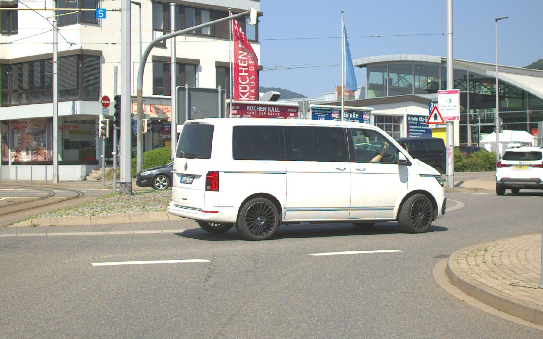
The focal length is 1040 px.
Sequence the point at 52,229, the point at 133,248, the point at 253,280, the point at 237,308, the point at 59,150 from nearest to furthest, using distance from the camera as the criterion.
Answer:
the point at 237,308 → the point at 253,280 → the point at 133,248 → the point at 52,229 → the point at 59,150

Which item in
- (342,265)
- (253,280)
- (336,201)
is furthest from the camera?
(336,201)

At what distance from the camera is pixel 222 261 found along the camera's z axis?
45.0 feet

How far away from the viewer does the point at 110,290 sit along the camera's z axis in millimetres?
10993

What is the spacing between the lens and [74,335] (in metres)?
8.41

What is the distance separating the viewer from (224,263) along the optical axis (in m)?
13.5

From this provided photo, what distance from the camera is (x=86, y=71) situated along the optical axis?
57460 millimetres

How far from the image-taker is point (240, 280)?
11949 mm

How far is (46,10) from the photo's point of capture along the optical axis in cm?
6039

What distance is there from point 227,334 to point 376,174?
9132mm

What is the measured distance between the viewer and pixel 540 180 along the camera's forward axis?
108 feet

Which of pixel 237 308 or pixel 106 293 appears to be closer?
pixel 237 308

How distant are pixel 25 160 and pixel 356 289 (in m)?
53.6

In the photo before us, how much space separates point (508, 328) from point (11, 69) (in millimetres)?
56704

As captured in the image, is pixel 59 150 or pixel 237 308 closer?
pixel 237 308

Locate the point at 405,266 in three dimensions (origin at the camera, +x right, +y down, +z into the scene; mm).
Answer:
(1712, 1233, 13223)

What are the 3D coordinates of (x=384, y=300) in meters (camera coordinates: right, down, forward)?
(1.11, 1.28, 10.19)

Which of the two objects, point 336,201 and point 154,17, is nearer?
point 336,201

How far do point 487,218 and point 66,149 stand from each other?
34.6m

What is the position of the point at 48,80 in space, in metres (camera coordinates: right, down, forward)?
(-13.78, -5.48, 64.00)

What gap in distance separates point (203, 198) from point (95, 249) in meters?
1.83

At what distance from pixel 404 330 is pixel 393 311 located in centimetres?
93

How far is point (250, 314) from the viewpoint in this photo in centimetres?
943
